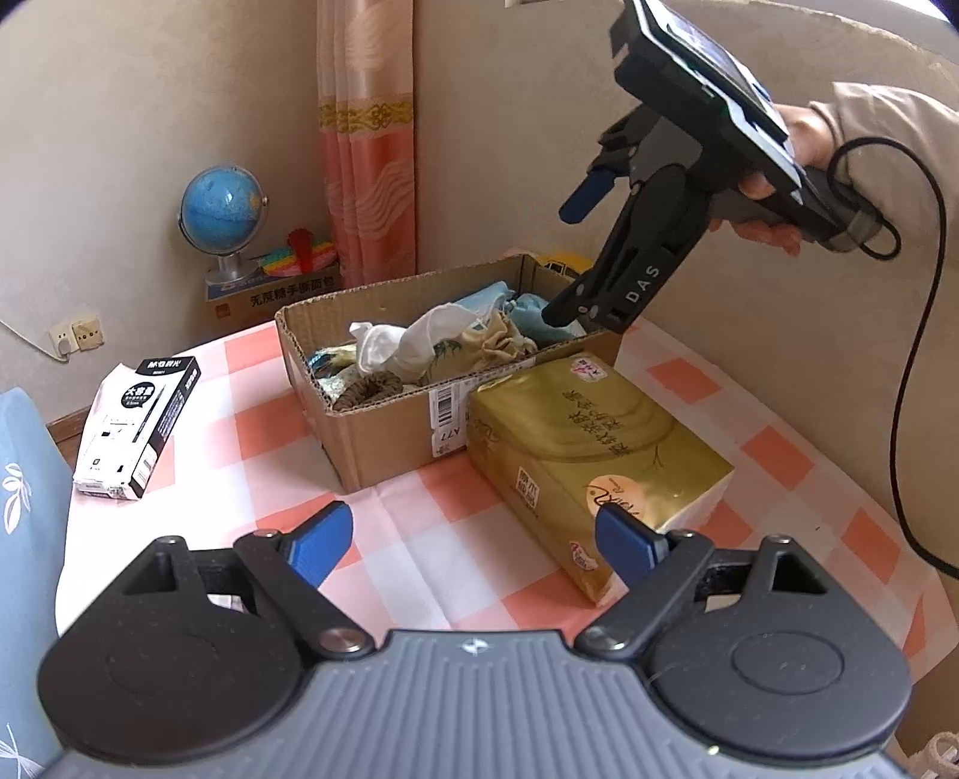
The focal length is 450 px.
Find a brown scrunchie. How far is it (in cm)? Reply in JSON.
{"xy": [388, 382], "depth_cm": 29.9}
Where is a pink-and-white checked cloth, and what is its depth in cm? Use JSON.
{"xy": [437, 555], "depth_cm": 24.0}
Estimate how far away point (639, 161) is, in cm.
20.8
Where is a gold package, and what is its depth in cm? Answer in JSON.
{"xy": [564, 436], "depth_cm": 23.0}
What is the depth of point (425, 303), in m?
0.370
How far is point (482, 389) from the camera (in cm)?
26.1
